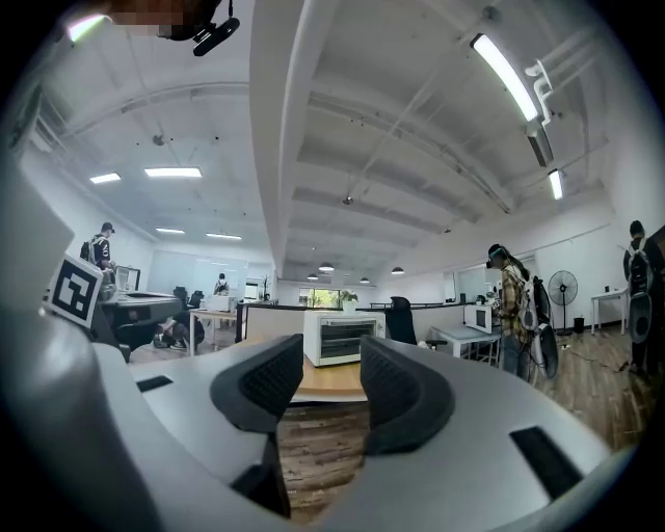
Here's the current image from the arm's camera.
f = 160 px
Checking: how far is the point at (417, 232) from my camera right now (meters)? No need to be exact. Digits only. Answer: 5.3
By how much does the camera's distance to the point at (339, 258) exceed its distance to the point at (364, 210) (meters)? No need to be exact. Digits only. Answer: 2.4
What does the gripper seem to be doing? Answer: The open gripper seems to be approaching a white appliance on a table.
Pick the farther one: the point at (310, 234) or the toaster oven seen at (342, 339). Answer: point at (310, 234)
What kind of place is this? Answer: It is a large, open indoor workspace with white walls and a wood-look floor.
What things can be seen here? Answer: Gripper jaws, white oven-like appliances, tables, a black chair, a standing fan, a plant, people with backpacks, ceiling lights
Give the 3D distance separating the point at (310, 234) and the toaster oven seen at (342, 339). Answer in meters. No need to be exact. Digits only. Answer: 5.2
